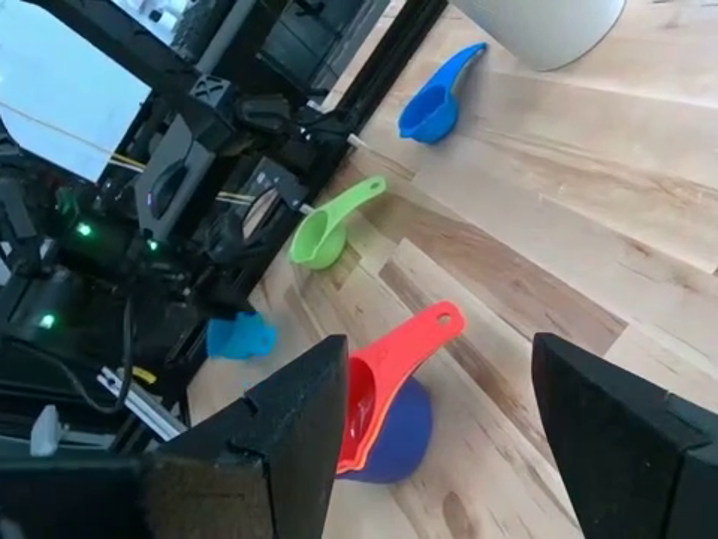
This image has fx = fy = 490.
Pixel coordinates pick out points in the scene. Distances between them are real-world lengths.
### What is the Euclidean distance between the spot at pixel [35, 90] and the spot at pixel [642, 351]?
Just about 3.224 meters.

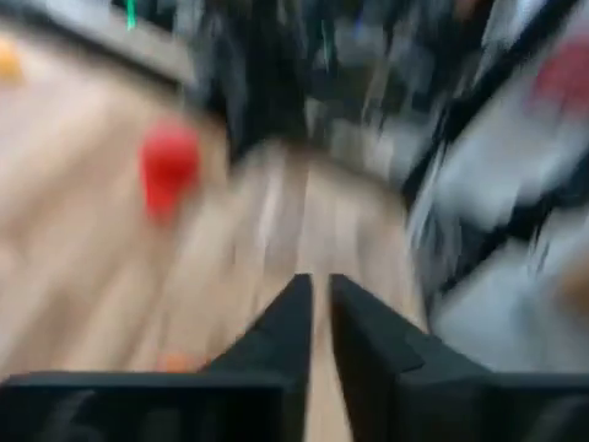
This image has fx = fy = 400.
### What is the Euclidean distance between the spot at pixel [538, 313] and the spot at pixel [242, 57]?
Just about 2.632 meters.

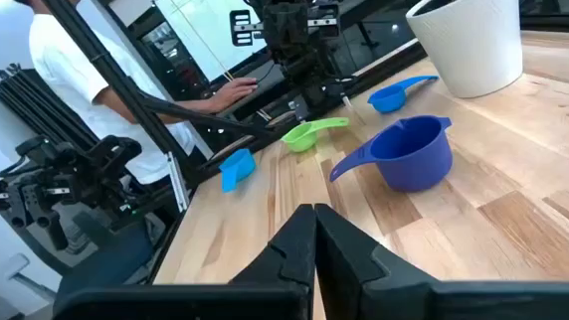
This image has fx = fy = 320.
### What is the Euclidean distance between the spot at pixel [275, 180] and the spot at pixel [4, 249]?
Just about 3.097 meters.

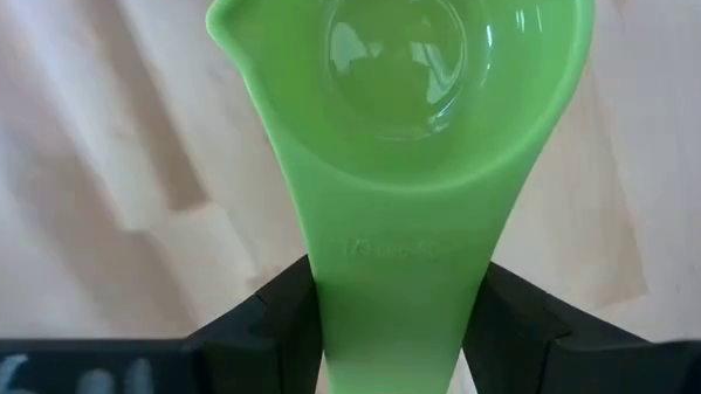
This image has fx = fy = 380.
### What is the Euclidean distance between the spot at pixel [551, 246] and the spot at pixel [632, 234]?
Just about 0.039 meters.

